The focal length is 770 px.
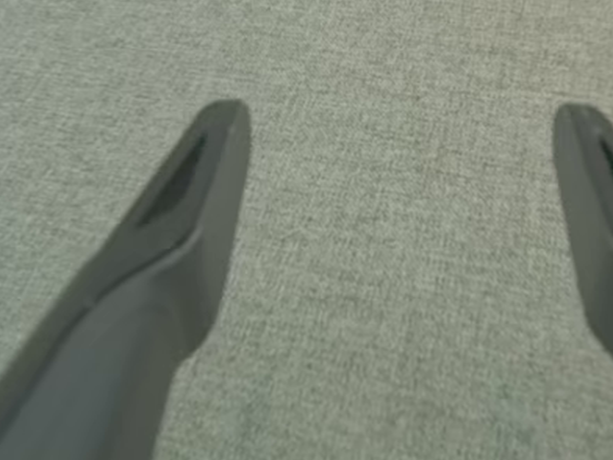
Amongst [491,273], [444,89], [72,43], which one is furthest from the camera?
[72,43]

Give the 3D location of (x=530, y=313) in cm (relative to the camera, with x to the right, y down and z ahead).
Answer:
(4.6, 1.7, 15.6)

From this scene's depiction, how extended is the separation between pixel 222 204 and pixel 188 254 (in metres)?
0.01

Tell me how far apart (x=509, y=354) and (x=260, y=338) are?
50mm

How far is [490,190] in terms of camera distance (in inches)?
6.75

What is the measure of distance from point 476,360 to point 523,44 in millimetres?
86

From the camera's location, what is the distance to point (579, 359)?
0.15 metres

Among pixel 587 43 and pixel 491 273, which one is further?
pixel 587 43

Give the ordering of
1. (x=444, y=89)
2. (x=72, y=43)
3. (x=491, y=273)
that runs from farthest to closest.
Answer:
1. (x=72, y=43)
2. (x=444, y=89)
3. (x=491, y=273)

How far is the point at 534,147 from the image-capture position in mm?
175

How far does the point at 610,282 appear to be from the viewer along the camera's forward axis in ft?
0.26

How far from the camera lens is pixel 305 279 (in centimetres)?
16.9

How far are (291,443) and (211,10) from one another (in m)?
0.12

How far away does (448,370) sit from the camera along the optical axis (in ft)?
0.51

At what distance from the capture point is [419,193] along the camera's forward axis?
17.4cm

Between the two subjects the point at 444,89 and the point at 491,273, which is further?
the point at 444,89

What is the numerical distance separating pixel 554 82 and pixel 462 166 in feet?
0.12

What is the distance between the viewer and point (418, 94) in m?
0.19

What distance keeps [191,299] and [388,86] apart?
0.12 metres

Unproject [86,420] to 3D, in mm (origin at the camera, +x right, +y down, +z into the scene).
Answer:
(-18, 16, 71)

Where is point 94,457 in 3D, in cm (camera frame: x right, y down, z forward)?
(-1.8, 1.9, 7.0)

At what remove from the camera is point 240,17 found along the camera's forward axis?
0.21 m
